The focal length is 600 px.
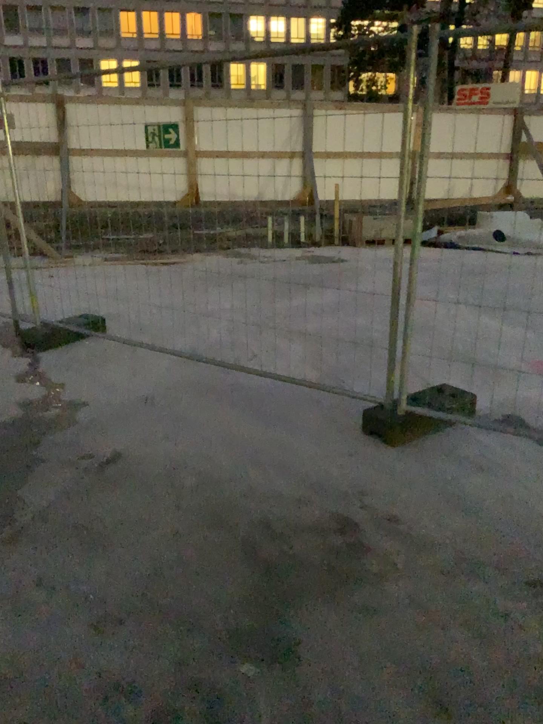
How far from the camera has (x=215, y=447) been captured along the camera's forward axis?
3.11 metres

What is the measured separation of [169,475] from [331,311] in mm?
1256

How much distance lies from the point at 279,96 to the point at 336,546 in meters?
2.25

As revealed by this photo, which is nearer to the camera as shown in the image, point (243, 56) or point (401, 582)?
point (401, 582)

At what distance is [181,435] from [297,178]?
59.8 inches

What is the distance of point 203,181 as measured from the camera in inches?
141

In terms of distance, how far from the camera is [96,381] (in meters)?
3.98

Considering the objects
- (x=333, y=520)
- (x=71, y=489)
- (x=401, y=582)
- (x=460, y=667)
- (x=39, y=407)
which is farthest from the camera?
(x=39, y=407)

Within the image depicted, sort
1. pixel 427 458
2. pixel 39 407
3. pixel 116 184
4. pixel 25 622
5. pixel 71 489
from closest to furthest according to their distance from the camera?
pixel 25 622, pixel 71 489, pixel 427 458, pixel 39 407, pixel 116 184

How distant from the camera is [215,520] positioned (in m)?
2.48

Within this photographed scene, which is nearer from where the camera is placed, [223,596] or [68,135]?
[223,596]

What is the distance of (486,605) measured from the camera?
6.68 ft

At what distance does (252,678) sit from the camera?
5.72ft

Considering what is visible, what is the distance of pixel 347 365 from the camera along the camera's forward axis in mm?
3389

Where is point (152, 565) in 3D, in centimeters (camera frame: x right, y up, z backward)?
(-43, -78, -220)

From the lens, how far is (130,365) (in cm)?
427

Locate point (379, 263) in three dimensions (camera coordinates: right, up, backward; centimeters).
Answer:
(56, 47, -309)

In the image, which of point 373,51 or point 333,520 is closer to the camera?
point 333,520

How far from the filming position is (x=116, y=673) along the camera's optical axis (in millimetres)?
1750

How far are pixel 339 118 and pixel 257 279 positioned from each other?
1040 mm

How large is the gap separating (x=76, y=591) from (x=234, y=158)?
2.39 meters

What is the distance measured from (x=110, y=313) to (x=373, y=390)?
211 cm

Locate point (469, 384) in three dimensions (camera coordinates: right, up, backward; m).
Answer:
(1.30, -0.20, -3.91)
